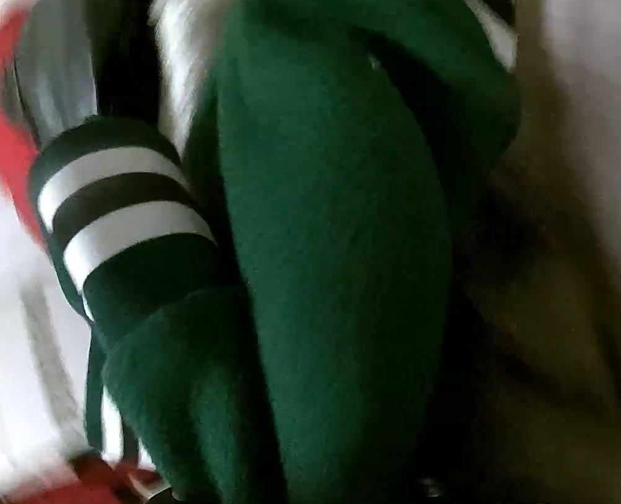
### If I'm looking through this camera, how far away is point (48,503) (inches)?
44.7

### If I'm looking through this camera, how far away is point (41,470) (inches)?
47.2

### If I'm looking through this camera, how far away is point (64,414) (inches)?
55.6

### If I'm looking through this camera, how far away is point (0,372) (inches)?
54.7

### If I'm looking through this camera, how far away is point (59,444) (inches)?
51.7

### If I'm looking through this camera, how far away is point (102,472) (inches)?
51.7

